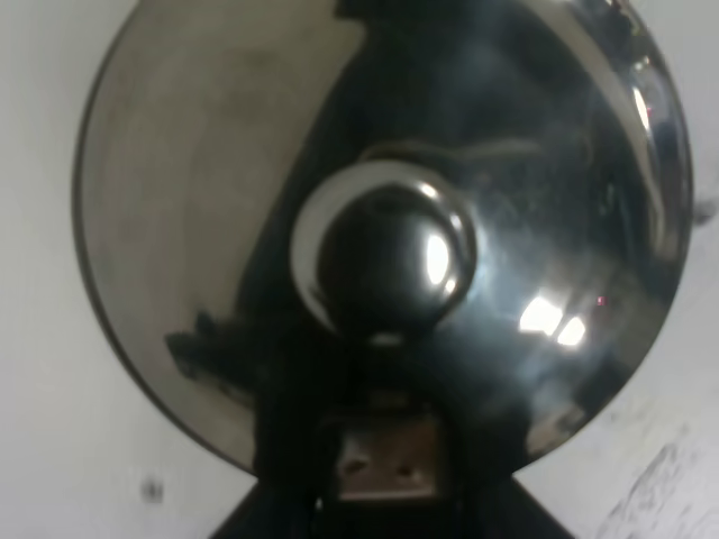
In this image, the depth of the point at x=156, y=459 is roughly 31.7 cm.
In this image, the depth of the point at x=27, y=172 is roughly 31.9 cm.
In this image, the depth of the point at x=627, y=418 is roughly 27.5 cm.
